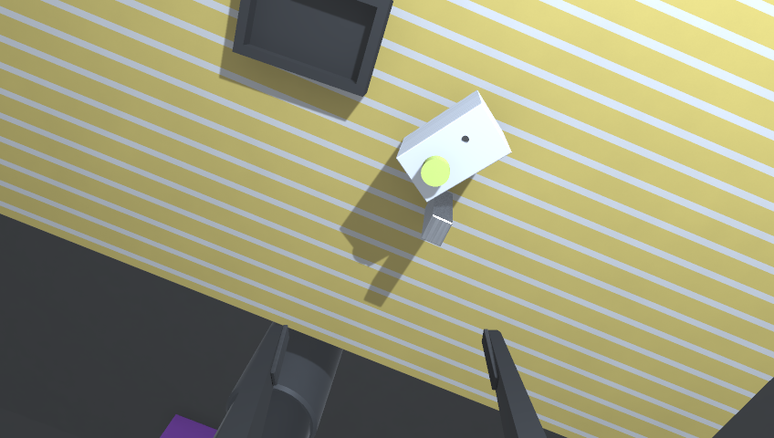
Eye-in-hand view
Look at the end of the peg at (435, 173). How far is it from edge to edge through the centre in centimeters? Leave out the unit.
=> 1.7
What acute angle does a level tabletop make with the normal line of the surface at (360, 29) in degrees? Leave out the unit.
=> 90
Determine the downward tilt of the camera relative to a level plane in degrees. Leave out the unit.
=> 65
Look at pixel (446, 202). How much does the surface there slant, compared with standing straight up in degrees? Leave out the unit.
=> 0
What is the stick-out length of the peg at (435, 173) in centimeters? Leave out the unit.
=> 0.8
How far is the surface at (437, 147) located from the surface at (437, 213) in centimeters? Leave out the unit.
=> 4.5
